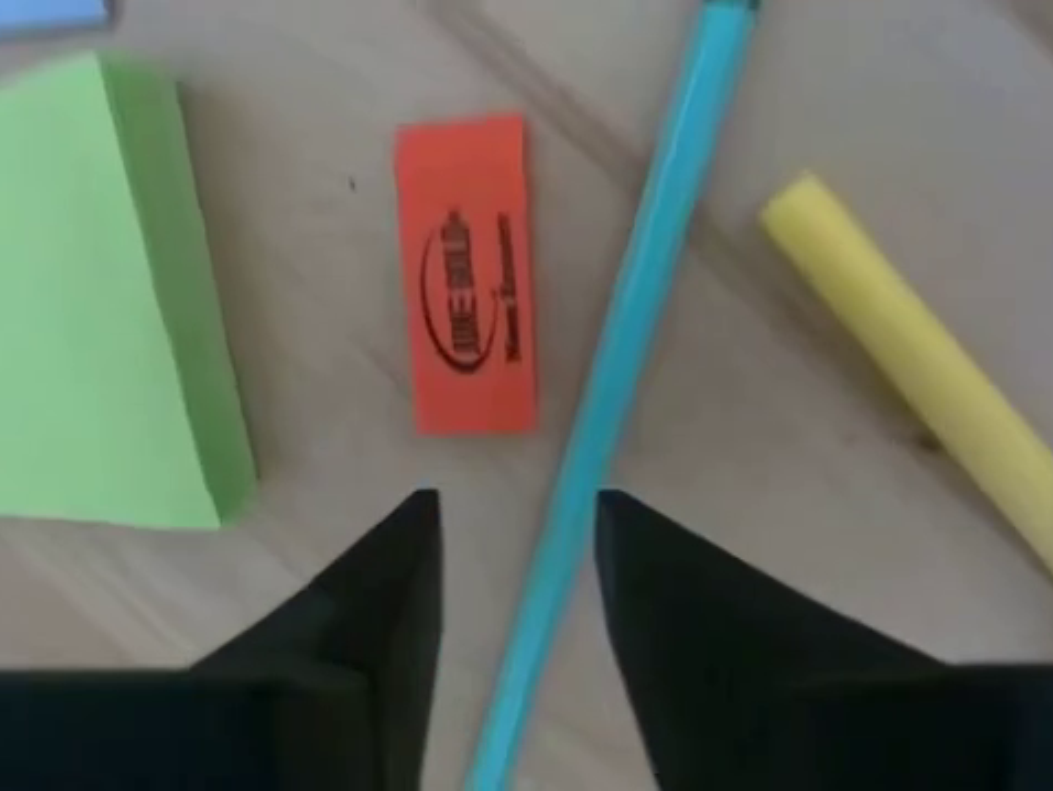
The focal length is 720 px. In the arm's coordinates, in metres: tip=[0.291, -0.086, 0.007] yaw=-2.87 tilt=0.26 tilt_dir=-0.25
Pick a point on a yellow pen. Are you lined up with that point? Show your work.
Yellow pen: pixel (959, 417)
Where the gripper would land: (535, 492)
Offset right in the picture ~ 0.061 m
Offset up in the picture ~ 0.017 m
Picture right, in the arm's axes = (cos(yaw), sin(yaw)) = (cos(-2.87), sin(-2.87)) = (-0.963, -0.268)
Picture up, in the arm's axes = (-sin(yaw), cos(yaw)) = (0.268, -0.963)
Move = offset right * picture right + offset up * picture up = 0.061 * (-0.963, -0.268) + 0.017 * (0.268, -0.963) = (-0.054, -0.033) m
Target = tip + move = (0.291, -0.086) + (-0.054, -0.033) = (0.237, -0.119) m
Distance to move = sqrt((-0.054)**2 + (-0.033)**2) = 0.063 m
Lined up (within 0.02 m)? 0.063 >= 0.02, so no
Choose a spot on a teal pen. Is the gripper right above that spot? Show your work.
Teal pen: pixel (615, 375)
Where the gripper would land: (535, 492)
Offset right in the picture ~ 0.012 m
Offset up in the picture ~ 0.022 m
Picture right, in the arm's axes = (cos(yaw), sin(yaw)) = (cos(-2.87), sin(-2.87)) = (-0.963, -0.268)
Picture up, in the arm's axes = (-sin(yaw), cos(yaw)) = (0.268, -0.963)
Move = offset right * picture right + offset up * picture up = 0.012 * (-0.963, -0.268) + 0.022 * (0.268, -0.963) = (-0.006, -0.024) m
Target = tip + move = (0.291, -0.086) + (-0.006, -0.024) = (0.285, -0.110) m
Distance to move = sqrt((-0.006)**2 + (-0.024)**2) = 0.025 m
Lined up (within 0.02 m)? 0.025 >= 0.02, so no
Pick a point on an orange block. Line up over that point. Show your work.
Orange block: pixel (468, 276)
Where the gripper would land: (535, 492)
Offset right in the picture ~ -0.010 m
Offset up in the picture ~ 0.037 m
Picture right, in the arm's axes = (cos(yaw), sin(yaw)) = (cos(-2.87), sin(-2.87)) = (-0.963, -0.268)
Picture up, in the arm's axes = (-sin(yaw), cos(yaw)) = (0.268, -0.963)
Move = offset right * picture right + offset up * picture up = -0.010 * (-0.963, -0.268) + 0.037 * (0.268, -0.963) = (0.020, -0.033) m
Target = tip + move = (0.291, -0.086) + (0.020, -0.033) = (0.311, -0.119) m
Distance to move = sqrt(0.020**2 + (-0.033)**2) = 0.039 m
Lined up before the move (within 0.02 m)? 0.039 >= 0.02, so no
